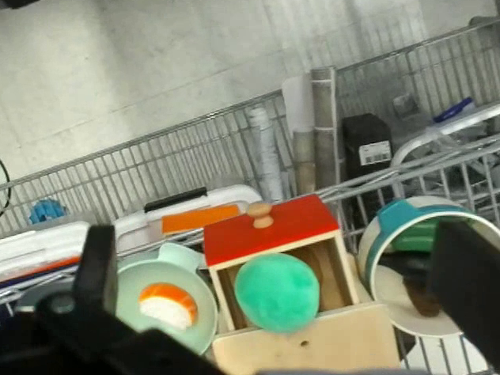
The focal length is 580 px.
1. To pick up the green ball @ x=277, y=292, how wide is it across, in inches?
2.6 in
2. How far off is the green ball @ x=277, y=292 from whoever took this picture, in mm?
443 mm
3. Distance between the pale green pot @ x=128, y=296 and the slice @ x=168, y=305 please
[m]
0.040 m
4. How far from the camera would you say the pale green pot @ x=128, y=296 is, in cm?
56.9 cm
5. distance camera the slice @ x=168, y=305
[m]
0.569 m
